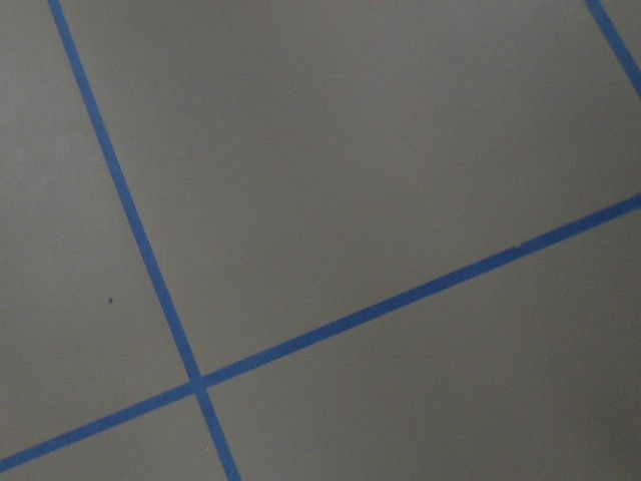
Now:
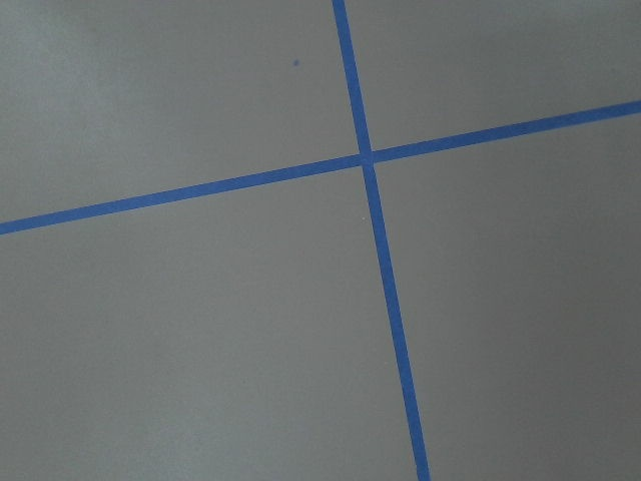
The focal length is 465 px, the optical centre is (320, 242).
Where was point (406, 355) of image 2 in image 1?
out of view
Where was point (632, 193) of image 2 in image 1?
[479, 367]
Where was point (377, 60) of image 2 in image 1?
[189, 280]
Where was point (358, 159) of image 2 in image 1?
[189, 388]
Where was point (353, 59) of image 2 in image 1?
[165, 284]
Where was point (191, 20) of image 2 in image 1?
[2, 277]
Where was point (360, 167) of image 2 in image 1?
[193, 396]
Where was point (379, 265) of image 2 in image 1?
out of view
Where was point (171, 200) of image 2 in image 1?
[13, 468]
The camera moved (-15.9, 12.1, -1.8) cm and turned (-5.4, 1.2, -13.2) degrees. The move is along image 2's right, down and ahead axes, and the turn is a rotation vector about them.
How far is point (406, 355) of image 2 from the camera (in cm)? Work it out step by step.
Same point in image 1: out of view, so can't triangulate
Depth ≈ 37.9 cm
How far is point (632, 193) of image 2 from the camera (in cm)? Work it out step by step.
Same point in image 1: (479, 367)
Lens distortion: small
With the camera's turn undone = (479, 367) rotated by (5.4, -1.2, 13.2) degrees = (438, 351)
Parallax in x = 438 - 632 = -194 px
Pixels from centre = 438 - 320 = 118 px
Depth = (focal length · move right - pixels from centre · move ahead) / parallax = (465 · (-15.9) - 118 · (-1.8)) / (-194) = (-7393.5 - (-212.4)) / (-194) = -7181.1 / (-194) = 37.0 cm
